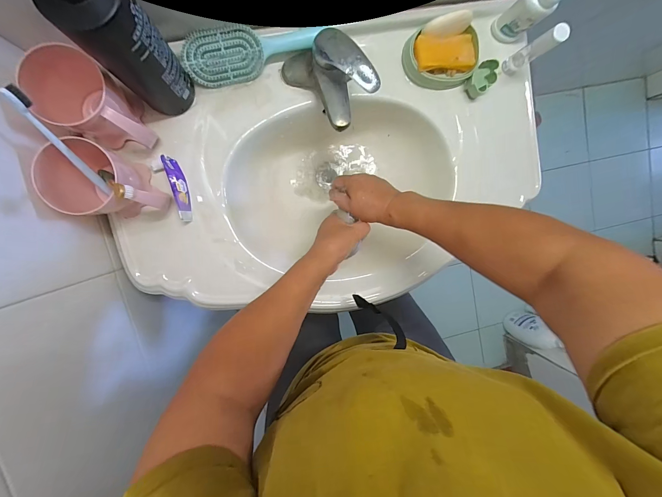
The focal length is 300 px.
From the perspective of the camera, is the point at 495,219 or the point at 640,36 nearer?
the point at 495,219

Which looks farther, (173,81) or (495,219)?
(173,81)

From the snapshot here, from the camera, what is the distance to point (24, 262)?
1.105 ft

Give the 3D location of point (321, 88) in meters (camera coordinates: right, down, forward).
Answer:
(-0.014, -0.242, 0.453)

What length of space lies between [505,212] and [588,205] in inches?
61.53

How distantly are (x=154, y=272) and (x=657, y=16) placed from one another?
84.15 inches

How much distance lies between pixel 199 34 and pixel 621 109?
1.80 metres

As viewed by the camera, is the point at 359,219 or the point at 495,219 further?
the point at 359,219

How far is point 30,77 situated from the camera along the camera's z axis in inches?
13.98

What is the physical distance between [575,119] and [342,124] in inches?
58.70

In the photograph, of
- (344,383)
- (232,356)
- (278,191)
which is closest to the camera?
(344,383)

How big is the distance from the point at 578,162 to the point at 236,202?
5.455 feet

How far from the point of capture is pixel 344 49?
1.313 ft

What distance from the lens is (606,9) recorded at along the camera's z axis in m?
1.40

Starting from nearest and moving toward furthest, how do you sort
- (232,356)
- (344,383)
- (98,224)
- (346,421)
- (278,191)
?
(346,421), (344,383), (232,356), (98,224), (278,191)

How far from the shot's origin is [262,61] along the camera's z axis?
463 mm

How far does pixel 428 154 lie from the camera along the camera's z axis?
58.1cm

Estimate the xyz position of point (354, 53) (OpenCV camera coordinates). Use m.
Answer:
(0.032, -0.262, 0.402)

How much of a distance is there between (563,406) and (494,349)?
136.1 cm

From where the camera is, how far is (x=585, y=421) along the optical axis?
0.18m

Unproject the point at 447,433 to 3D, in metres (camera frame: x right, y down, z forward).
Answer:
(0.073, 0.115, 0.186)

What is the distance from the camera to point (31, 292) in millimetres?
338

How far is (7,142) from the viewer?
34.3 centimetres
